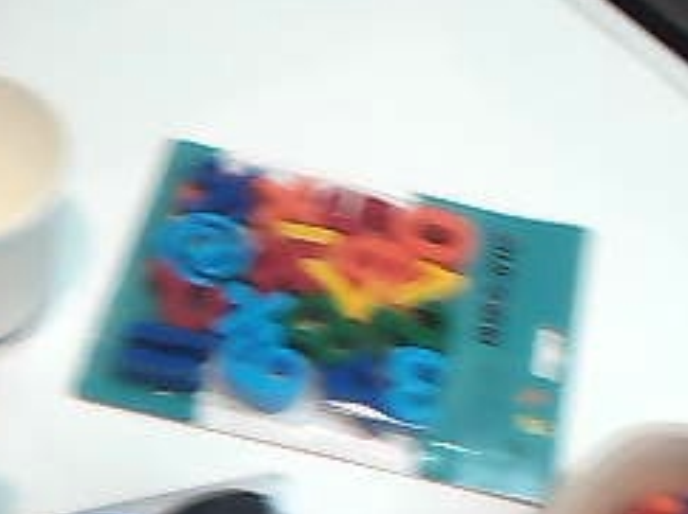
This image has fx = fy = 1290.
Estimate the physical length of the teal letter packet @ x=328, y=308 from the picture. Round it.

~7 inches

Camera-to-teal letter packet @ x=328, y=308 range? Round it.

~19 inches

